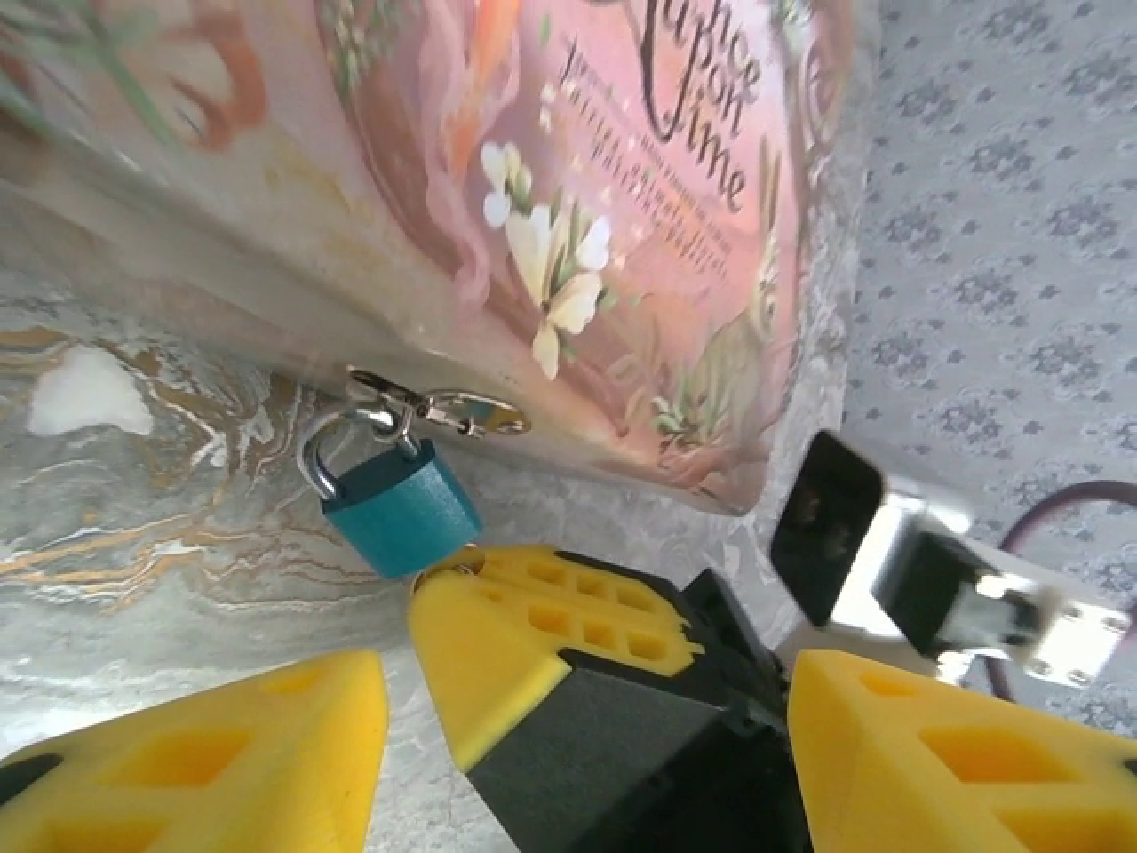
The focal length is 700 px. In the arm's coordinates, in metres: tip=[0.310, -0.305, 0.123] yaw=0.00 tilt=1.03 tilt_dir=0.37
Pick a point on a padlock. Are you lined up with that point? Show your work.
Padlock: pixel (404, 507)
Going straight down, the gripper lands at: (174, 552)
Offset right in the picture ≈ 0.018 m
Offset up in the picture ≈ 0.014 m
Picture right, in the arm's axes = (cos(yaw), sin(yaw)) = (cos(0.00), sin(0.00)) = (1.000, 0.000)
Picture up, in the arm's axes = (-sin(yaw), cos(yaw)) = (0.000, 1.000)
Move = offset right * picture right + offset up * picture up = 0.018 * (1.000, 0.000) + 0.014 * (0.000, 1.000) = (0.018, 0.014) m
New position = tip + move = (0.310, -0.305) + (0.018, 0.014) = (0.328, -0.291) m
Length of the move = sqrt(0.018^2 + 0.014^2) = 0.023 m
Lined up (within 0.02 m)? 0.023 >= 0.02, so no
